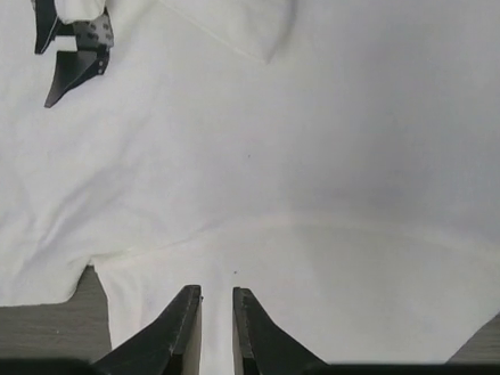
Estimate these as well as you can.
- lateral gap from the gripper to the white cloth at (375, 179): Right: 0.07 m.
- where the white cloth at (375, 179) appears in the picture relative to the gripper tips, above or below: Above.
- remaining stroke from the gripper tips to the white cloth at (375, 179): 0.06 m.
